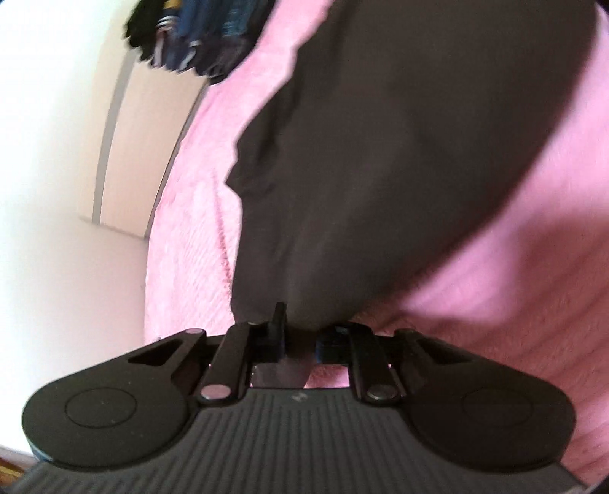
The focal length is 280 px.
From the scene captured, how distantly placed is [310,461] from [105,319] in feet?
4.63

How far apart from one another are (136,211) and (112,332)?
64.1cm

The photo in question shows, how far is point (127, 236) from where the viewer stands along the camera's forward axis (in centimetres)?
137.5

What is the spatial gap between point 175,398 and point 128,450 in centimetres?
2.1

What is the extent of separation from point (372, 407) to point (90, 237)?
1.67m

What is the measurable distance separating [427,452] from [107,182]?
4.981 feet

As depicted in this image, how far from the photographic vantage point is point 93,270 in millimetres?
1148

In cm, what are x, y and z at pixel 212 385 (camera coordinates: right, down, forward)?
(-2.5, 3.5, 6.8)

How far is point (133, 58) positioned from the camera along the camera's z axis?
0.70 m

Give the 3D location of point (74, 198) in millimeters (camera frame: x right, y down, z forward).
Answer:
(-1244, -312, 1128)

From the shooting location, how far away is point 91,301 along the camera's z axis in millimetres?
1063

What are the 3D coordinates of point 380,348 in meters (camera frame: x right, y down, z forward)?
(0.024, 0.030, 0.086)

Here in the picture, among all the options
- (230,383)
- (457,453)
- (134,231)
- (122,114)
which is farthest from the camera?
(134,231)

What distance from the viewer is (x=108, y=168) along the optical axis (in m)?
1.05

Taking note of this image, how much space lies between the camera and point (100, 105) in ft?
2.64

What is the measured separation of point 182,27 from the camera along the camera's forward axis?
0.43 metres

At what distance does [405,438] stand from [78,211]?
1759 millimetres

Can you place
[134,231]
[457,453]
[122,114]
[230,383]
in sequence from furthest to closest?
[134,231] → [122,114] → [230,383] → [457,453]

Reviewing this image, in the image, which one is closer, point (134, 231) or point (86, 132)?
point (86, 132)

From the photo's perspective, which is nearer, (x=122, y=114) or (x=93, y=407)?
(x=93, y=407)

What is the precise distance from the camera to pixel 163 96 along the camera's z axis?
2.838 ft

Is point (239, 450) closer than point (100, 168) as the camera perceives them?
Yes

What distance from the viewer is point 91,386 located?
54mm
